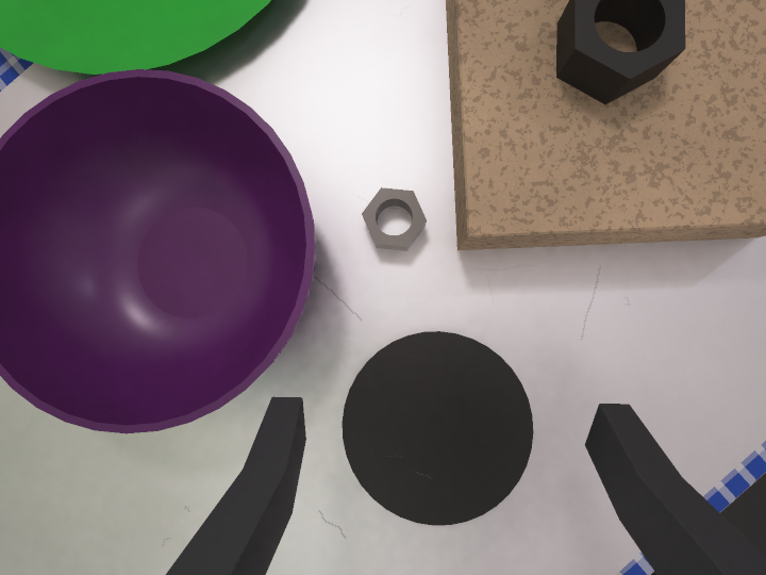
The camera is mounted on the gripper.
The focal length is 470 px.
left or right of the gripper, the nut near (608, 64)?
Right

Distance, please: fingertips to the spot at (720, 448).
14.8cm

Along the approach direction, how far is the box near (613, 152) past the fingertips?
8.0cm

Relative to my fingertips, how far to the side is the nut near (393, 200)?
1.7cm left

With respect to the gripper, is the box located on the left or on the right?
Right

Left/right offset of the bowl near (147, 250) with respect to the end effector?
13.4cm left

